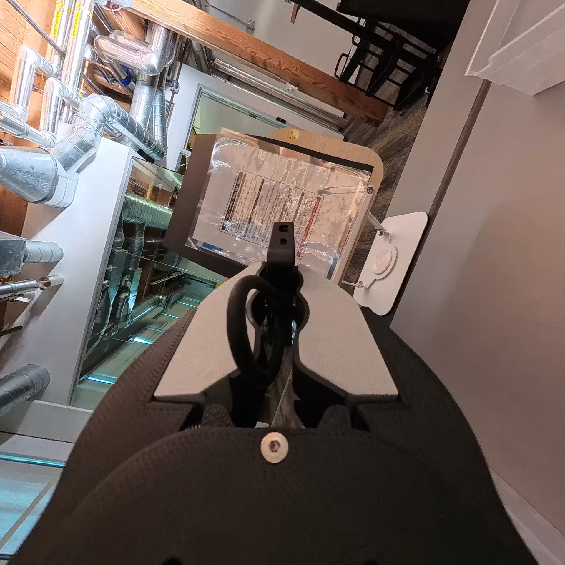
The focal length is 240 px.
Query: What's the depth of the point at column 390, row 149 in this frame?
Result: Close to 2.314 m.
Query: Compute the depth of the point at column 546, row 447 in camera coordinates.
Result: Depth: 0.216 m.
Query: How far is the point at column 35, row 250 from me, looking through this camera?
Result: Its depth is about 2.132 m.
